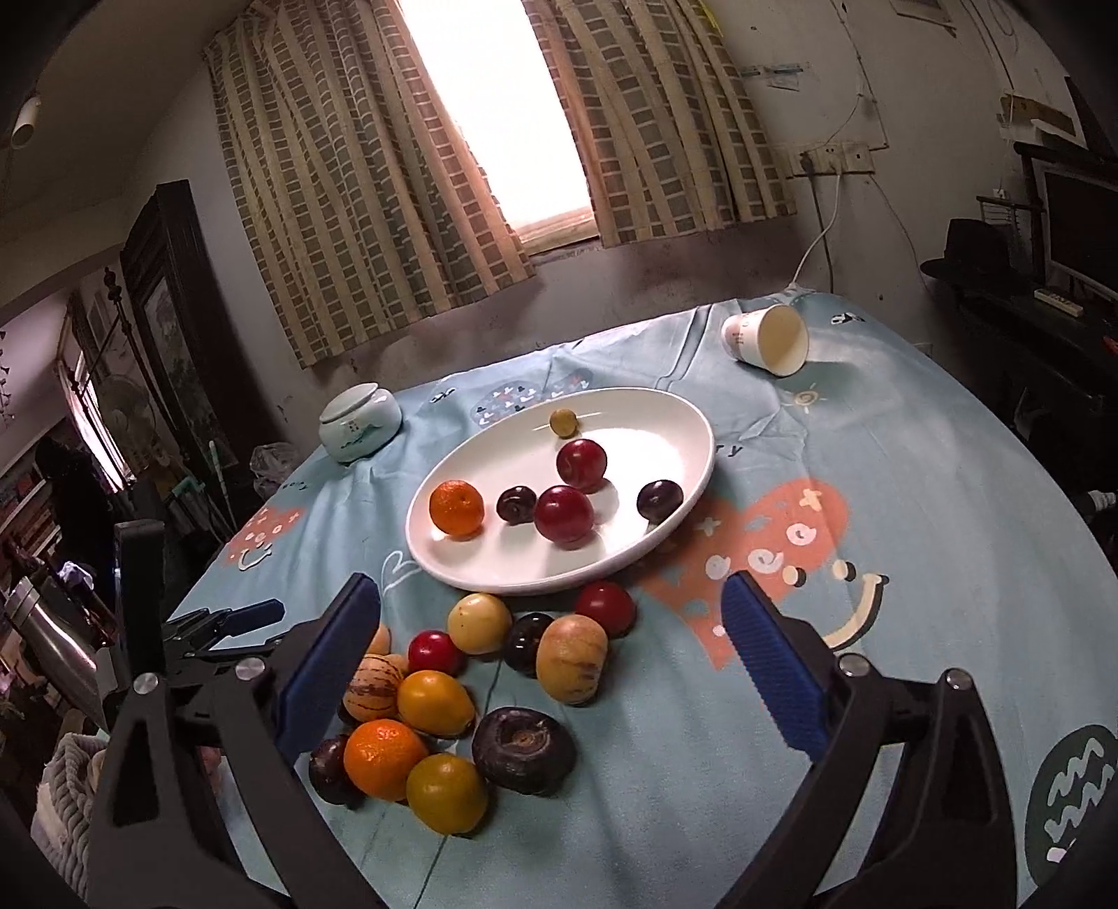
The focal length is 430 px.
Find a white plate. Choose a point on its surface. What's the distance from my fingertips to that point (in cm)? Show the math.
Where the fingertips would meet: pixel (557, 575), depth ≈ 12.9 cm
White plate: pixel (650, 433), depth ≈ 37.3 cm
Ahead = object depth − fingertip depth = 37.3 − 12.9 = 24.4 cm
Right of the fingertips ≈ 8.4 cm
Down from the fingertips ≈ -5.7 cm
Total distance = √(ahead² + right² + down²) = √(24.4² + 8.4² + (-5.7)²) = 26.4 cm
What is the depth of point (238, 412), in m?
1.37
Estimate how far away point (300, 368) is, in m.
1.39
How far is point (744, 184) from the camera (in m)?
0.72
